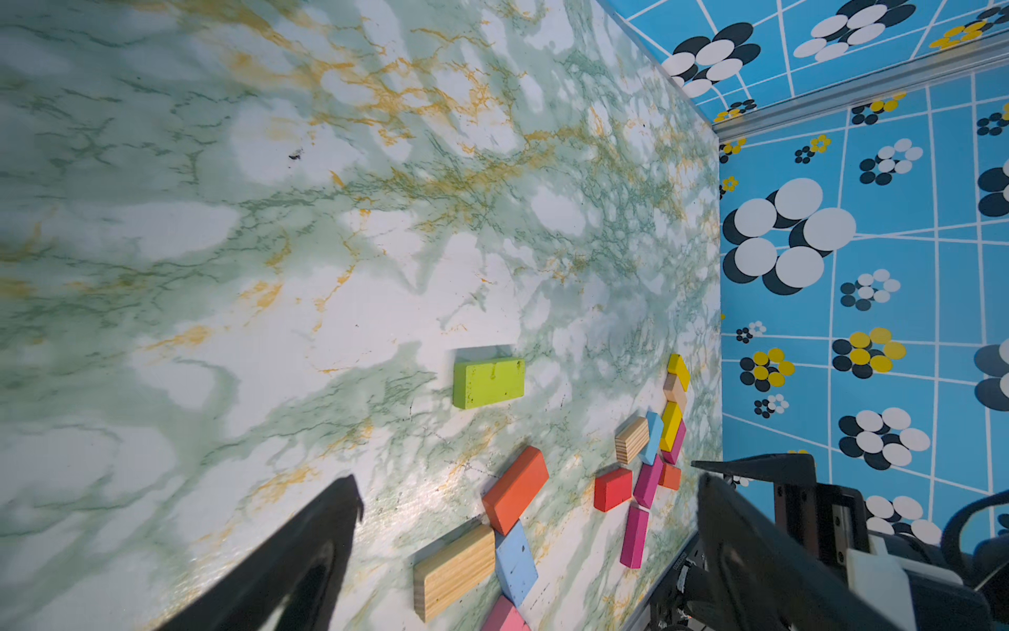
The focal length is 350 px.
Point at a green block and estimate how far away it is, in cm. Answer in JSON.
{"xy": [488, 382], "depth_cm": 26.6}
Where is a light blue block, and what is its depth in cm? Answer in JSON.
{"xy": [516, 566], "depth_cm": 28.8}
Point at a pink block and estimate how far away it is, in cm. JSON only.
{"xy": [632, 553], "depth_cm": 42.8}
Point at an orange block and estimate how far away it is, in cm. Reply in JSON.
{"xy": [510, 498], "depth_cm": 28.2}
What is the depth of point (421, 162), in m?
0.243
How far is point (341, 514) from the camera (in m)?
0.089
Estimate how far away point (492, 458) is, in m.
0.288
